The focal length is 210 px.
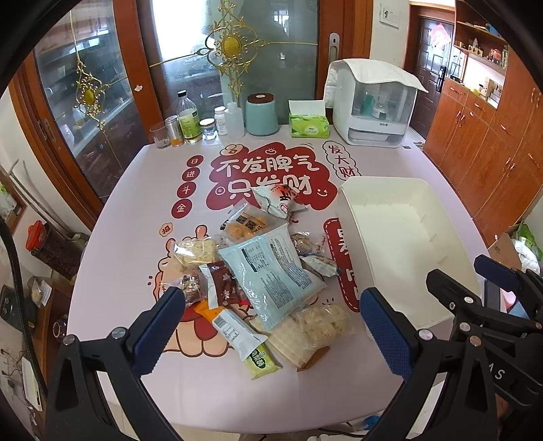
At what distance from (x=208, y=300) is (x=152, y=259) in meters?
0.181

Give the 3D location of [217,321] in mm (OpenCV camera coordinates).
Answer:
(-83, 144, 297)

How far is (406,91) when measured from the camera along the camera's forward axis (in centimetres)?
44.4

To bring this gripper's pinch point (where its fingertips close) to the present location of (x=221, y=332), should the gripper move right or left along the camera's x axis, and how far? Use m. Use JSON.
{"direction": "left", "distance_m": 0.074}

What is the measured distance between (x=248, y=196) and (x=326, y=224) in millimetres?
193

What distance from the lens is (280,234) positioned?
351mm

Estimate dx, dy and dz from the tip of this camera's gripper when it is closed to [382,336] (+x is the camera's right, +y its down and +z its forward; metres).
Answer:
(0.052, 0.015, -0.054)

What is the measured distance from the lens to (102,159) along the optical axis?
1.156 metres

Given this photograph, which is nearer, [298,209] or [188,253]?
[188,253]

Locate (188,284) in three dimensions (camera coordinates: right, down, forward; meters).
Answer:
(-0.139, 0.093, 0.331)

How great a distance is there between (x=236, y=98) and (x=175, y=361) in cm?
79.4

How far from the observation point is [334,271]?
0.332 meters

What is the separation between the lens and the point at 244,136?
0.672m

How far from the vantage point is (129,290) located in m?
0.350

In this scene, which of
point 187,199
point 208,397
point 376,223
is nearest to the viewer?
point 208,397

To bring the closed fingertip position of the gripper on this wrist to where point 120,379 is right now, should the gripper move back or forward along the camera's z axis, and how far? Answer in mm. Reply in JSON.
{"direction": "back", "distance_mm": 90}

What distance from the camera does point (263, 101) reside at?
575mm

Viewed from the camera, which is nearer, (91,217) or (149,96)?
(149,96)

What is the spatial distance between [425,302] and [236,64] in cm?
85.1

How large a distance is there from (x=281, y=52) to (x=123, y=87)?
185.9 centimetres

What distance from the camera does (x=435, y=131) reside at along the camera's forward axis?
58.55 inches

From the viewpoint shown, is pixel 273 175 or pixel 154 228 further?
pixel 273 175

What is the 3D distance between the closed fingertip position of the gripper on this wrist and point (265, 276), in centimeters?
18.7

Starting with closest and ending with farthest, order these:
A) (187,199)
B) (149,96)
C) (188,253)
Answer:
(188,253)
(187,199)
(149,96)

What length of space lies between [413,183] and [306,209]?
0.273 m

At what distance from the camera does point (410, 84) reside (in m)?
0.411

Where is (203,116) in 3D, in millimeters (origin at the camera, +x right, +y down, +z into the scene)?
(-246, -419, 662)
